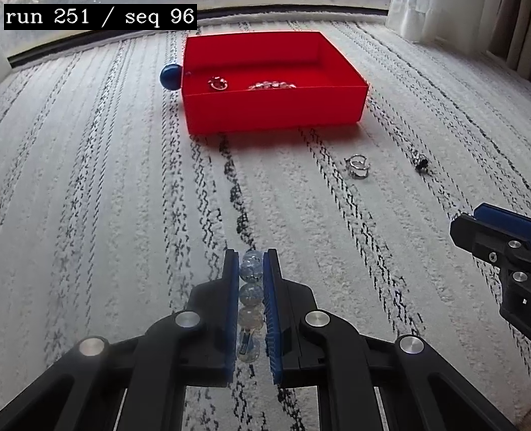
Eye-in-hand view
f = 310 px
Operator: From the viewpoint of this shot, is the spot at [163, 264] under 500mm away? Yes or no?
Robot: yes
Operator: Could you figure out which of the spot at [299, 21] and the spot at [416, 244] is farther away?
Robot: the spot at [299, 21]
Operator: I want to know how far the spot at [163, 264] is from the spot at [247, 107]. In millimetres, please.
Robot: 175mm
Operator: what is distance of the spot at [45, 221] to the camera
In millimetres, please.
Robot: 244mm
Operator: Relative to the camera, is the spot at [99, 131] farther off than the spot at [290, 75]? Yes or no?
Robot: no
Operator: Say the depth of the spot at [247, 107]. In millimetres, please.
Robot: 301mm
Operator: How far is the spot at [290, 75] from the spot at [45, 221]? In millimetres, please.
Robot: 369mm
